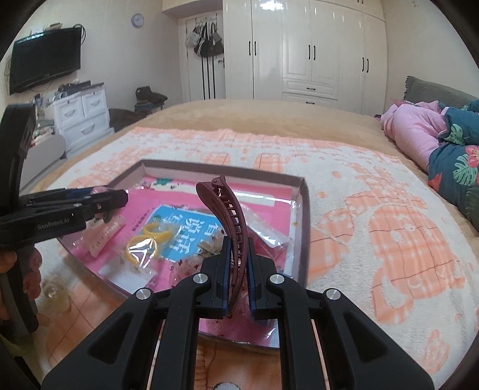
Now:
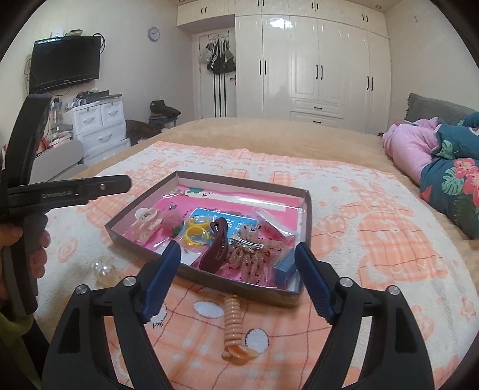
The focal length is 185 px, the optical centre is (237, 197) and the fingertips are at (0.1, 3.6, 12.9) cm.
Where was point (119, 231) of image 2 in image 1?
[67, 241]
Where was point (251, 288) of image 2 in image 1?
[218, 340]
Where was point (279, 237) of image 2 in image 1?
[264, 248]
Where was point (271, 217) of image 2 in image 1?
[255, 217]
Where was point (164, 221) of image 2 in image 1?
[122, 225]
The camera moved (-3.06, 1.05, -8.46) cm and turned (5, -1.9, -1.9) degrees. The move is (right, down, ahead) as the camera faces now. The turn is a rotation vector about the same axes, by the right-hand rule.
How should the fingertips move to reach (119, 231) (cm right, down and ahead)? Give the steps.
Same point in image 1: (67, 241)
Lens distortion: too large to triangulate
Depth by eye: about 27.0 cm
Right of the camera: about -20.8 cm
Down from the camera: about 5.9 cm
From the fingertips = (right, down, depth) - fingertips = (-20.8, 5.9, 27.0) - (0.1, 3.6, 12.9) = (-20.9, 2.3, 14.1) cm
Would the fingertips close on that exact spot? no
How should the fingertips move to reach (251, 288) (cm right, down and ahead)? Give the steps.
Same point in image 1: (218, 340)
Lens distortion: too large to triangulate
Depth by eye: about 17.4 cm
Right of the camera: about 1.5 cm
Down from the camera: about 9.4 cm
From the fingertips = (right, down, depth) - fingertips = (1.5, 9.4, 17.4) - (0.1, 3.6, 12.9) = (1.4, 5.8, 4.5) cm
Would the fingertips close on that exact spot? no
